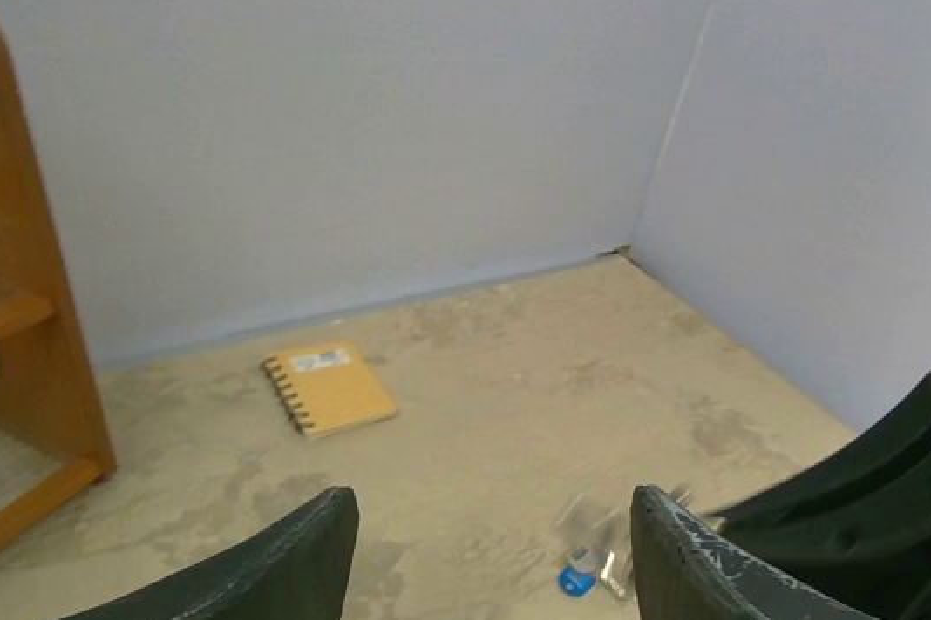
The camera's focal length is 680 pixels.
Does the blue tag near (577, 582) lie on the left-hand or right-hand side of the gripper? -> right
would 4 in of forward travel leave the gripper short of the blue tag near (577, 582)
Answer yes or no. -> Yes.
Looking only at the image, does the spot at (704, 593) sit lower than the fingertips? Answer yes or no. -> Yes.
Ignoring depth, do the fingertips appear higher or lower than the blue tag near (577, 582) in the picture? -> Higher.
